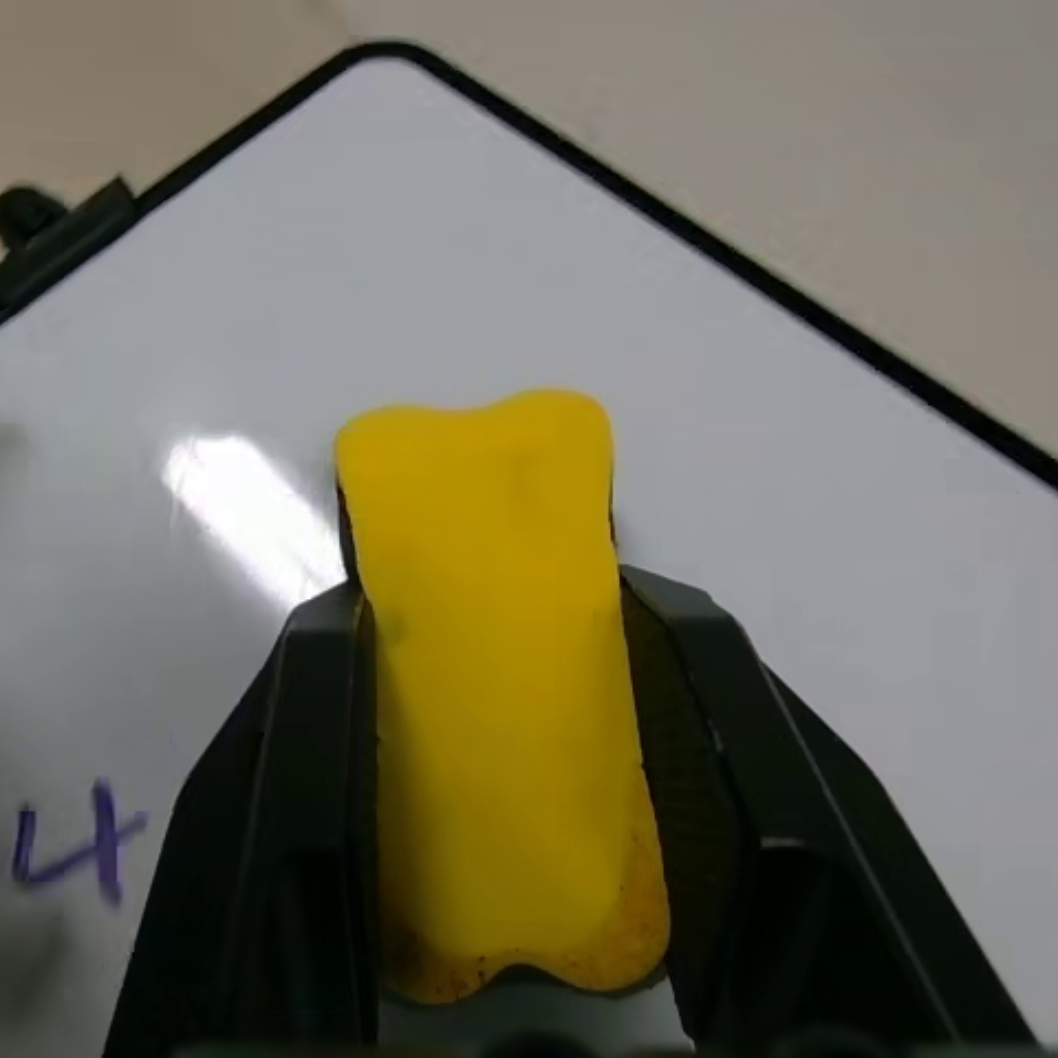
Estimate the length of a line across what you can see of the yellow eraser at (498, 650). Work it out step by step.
Physical span ~ 6.1 cm
Opposite edges: (474, 408), (530, 965)
Span in pixels = sqrt((530 - 474)**2 + (965 - 408)**2) = 560 px
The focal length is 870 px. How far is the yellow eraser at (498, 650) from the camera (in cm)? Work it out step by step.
Depth = focal length * physical span / span in pixels = 870 * 6.1 / 560 = 9.5 cm
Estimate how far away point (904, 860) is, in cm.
6.2
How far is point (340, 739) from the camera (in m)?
0.070
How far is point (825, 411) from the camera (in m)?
0.127
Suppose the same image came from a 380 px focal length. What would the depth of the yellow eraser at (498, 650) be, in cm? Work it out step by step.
Depth = focal length * physical span / span in pixels = 380 * 6.1 / 560 = 4.1 cm
